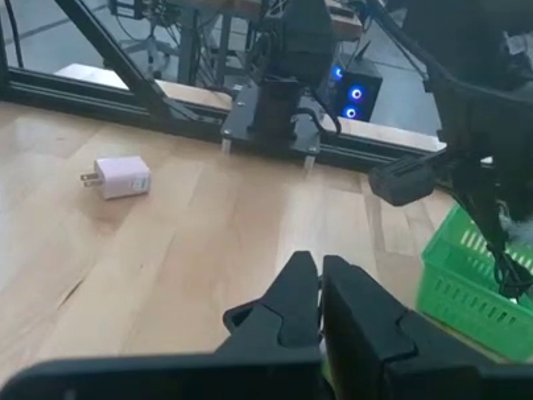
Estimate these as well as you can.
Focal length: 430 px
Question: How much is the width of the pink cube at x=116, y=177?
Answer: ~40 millimetres

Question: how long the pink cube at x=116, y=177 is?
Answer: ~63 millimetres

